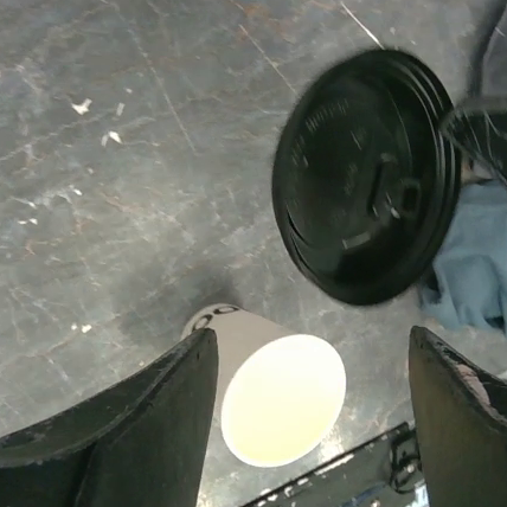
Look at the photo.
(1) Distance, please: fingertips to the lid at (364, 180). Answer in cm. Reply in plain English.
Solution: 7.2 cm, roughly.
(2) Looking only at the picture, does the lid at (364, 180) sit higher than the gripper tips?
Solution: Yes.
